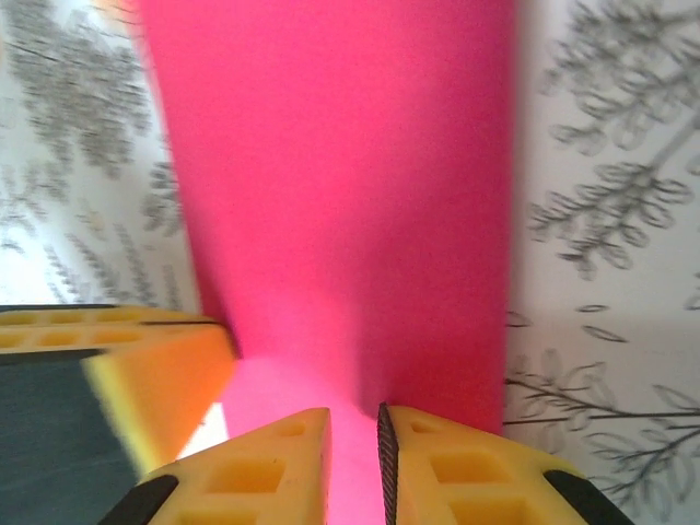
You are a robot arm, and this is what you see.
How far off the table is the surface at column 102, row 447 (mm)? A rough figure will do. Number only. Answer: 43
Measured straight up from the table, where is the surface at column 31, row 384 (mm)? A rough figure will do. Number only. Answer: 49
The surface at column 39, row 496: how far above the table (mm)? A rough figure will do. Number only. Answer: 54
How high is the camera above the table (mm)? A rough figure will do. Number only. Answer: 70
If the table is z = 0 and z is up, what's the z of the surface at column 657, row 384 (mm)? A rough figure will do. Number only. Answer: 0
